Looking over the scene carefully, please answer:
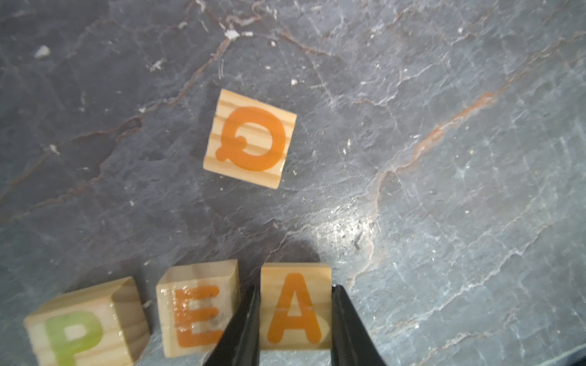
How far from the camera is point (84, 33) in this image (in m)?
0.08

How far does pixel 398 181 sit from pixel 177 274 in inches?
4.34

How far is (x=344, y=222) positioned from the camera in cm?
10.6

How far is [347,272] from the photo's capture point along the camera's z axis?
0.11 meters

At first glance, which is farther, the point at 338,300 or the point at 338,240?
the point at 338,240

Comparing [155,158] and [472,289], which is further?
[472,289]

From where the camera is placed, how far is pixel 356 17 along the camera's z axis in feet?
0.31

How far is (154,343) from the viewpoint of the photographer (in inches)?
3.92

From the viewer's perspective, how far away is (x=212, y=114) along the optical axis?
9.1 cm

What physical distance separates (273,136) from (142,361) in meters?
0.12

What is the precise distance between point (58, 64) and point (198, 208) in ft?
0.24

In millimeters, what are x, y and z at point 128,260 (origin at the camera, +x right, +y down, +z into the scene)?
(-72, 32, 93)

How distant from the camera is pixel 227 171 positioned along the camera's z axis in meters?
0.08

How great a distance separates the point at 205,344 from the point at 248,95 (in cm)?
10.1

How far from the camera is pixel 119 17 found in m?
0.08

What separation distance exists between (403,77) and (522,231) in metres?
0.11

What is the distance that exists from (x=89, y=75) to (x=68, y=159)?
0.03m

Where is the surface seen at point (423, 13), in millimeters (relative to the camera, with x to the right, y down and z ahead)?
(63, -76, 100)

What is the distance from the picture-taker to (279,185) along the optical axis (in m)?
0.10

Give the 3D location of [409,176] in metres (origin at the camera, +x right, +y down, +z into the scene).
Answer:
(0.060, -0.003, 0.108)
